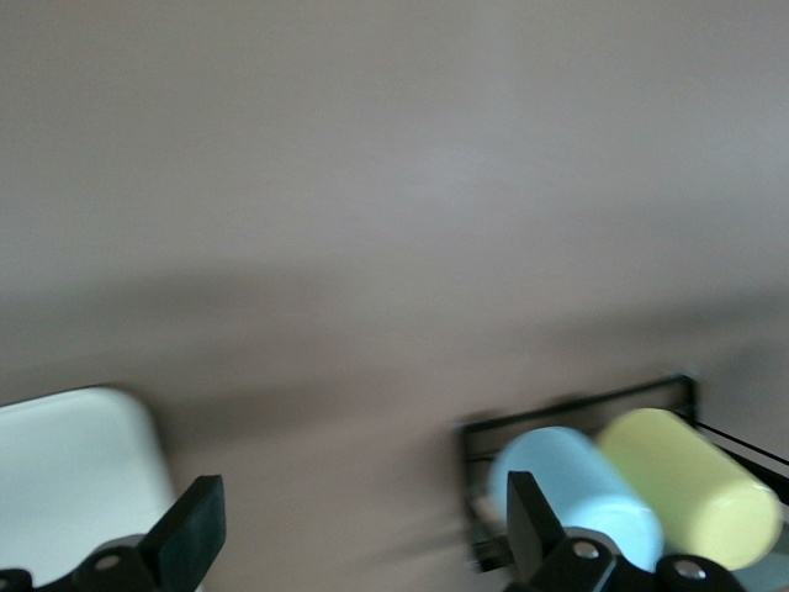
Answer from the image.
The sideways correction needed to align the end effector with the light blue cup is 113 mm right.
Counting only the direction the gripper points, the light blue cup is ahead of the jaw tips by 93 mm.
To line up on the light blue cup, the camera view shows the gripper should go down.
